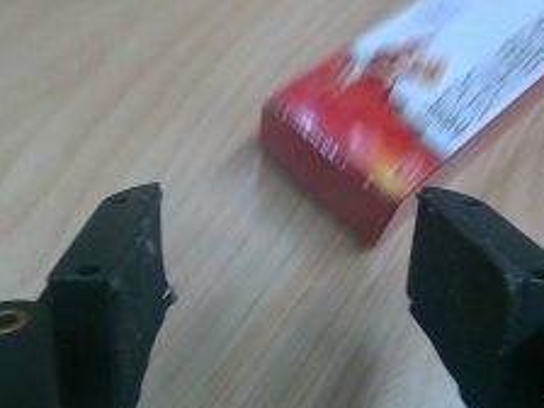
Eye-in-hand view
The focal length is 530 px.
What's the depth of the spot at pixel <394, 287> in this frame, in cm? 13
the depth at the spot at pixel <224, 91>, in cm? 16
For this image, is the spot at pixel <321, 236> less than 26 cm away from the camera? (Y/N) Y.
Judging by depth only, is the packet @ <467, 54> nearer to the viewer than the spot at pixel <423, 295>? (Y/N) N.
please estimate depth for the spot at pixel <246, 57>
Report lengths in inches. 7
